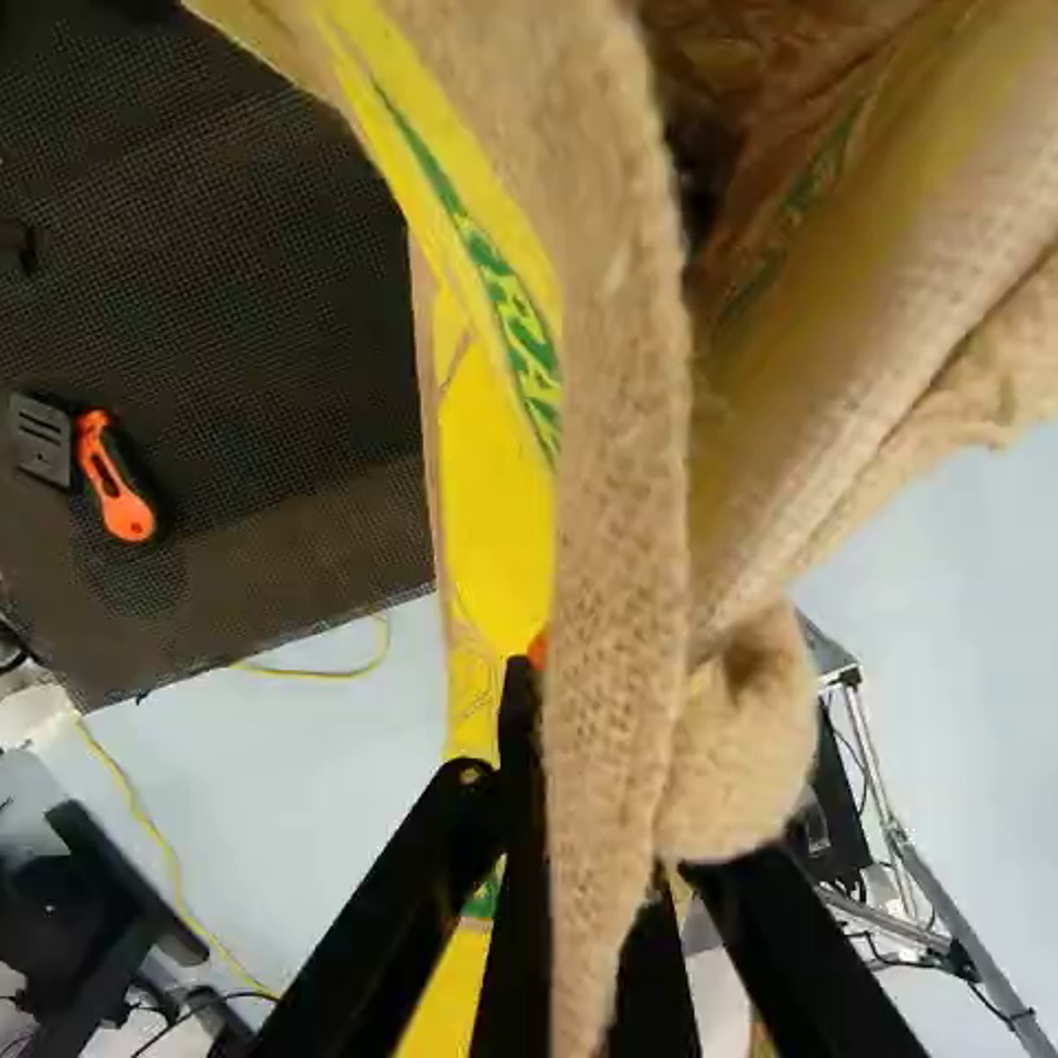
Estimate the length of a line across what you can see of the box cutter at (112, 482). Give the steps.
Actual span ~ 10.5 cm
Edges: (80, 414), (141, 543)
Apparent span = sqrt((141 - 80)**2 + (543 - 414)**2) = 143 px
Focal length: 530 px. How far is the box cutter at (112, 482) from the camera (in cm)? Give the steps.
Depth = focal length * actual span / apparent span = 530 * 10.5 / 143 = 38.9 cm
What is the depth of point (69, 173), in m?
0.344
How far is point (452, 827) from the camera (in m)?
0.112
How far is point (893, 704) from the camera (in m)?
1.269
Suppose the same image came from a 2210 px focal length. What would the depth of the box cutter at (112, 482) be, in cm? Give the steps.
Depth = focal length * actual span / apparent span = 2210 * 10.5 / 143 = 162.3 cm
